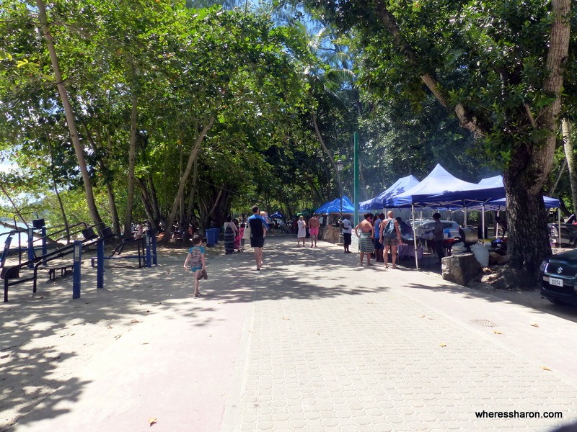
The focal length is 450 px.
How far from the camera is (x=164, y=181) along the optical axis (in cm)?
2550

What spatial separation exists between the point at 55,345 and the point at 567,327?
7132 mm

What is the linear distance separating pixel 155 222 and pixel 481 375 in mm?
22423

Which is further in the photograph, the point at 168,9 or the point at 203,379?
the point at 168,9

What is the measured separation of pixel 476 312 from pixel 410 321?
148 centimetres

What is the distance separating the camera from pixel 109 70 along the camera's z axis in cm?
1411

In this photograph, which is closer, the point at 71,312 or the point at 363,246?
the point at 71,312

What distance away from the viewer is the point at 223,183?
30.0 meters

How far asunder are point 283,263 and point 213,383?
10214mm

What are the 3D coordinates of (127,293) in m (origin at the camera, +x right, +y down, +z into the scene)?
(-3.40, 1.63, 9.45)

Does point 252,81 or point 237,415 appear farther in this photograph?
point 252,81

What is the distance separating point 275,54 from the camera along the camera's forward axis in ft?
50.6

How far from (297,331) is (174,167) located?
20.4m

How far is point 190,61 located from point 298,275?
7181mm

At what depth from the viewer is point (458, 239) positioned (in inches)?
576

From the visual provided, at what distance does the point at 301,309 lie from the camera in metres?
7.50

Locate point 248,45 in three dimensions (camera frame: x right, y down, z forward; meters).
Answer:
(-1.34, -5.72, 14.97)

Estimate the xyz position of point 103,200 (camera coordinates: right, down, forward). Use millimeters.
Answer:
(-16929, -1419, 41031)

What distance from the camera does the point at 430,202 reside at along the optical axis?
13242mm

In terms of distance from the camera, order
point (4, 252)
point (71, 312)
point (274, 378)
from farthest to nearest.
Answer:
point (4, 252) → point (71, 312) → point (274, 378)

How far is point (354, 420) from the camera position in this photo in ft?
11.5

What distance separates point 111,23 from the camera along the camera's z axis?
40.8ft

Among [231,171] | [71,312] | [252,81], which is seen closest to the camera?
[71,312]
